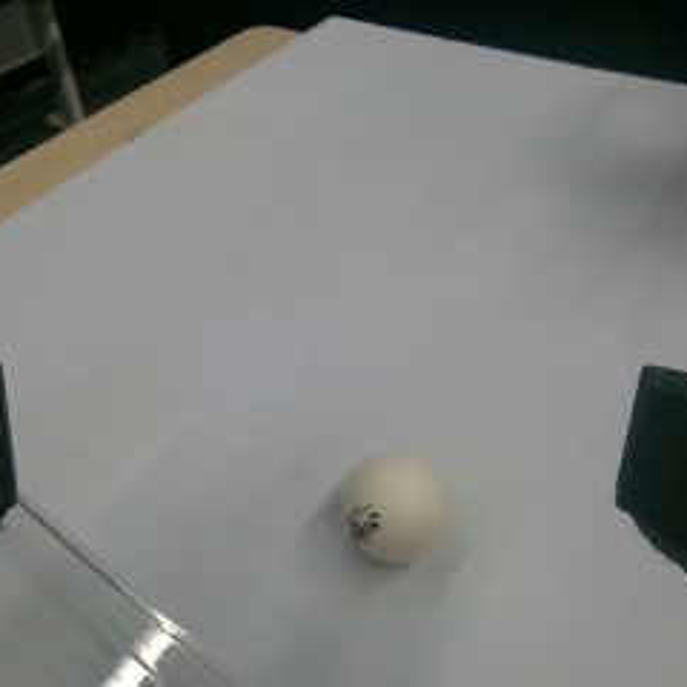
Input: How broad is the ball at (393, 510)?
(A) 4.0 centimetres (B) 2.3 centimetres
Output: (A) 4.0 centimetres
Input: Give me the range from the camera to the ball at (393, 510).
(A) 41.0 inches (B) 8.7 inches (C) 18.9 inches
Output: (B) 8.7 inches
